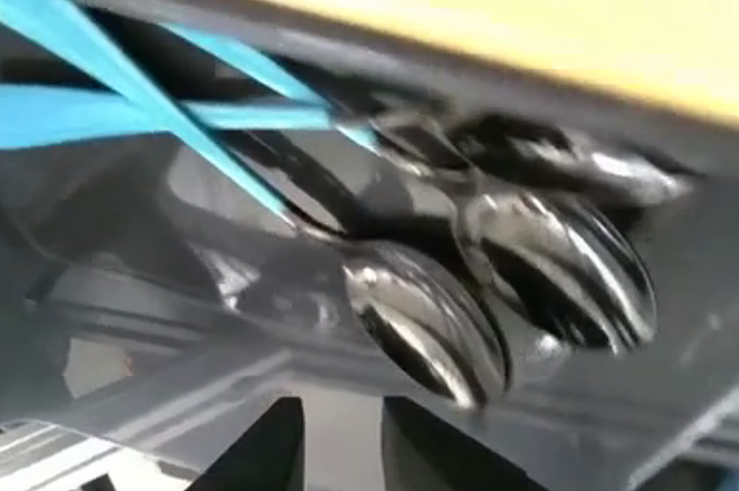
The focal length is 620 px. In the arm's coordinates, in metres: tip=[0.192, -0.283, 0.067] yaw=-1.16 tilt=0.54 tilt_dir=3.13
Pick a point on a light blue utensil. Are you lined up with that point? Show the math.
Light blue utensil: pixel (18, 116)
Spot straight below the gripper: (393, 172)
Gap right in the picture ≈ -0.106 m
Gap up in the picture ≈ 0.002 m
Picture right, in the arm's axes = (cos(yaw), sin(yaw)) = (cos(-1.16), sin(-1.16)) = (0.399, -0.917)
Picture up, in the arm's axes = (-sin(yaw), cos(yaw)) = (0.917, 0.399)
Move = gap right · picture right + gap up · picture up = -0.106 · (0.399, -0.917) + 0.002 · (0.917, 0.399) = (-0.040, 0.098) m
Target = tip + move = (0.192, -0.283) + (-0.040, 0.098) = (0.152, -0.185) m
Distance to move = √((-0.040)² + 0.098²) = 0.106 m
Lined up (within 0.02 m)? 0.106 ≥ 0.02, so no
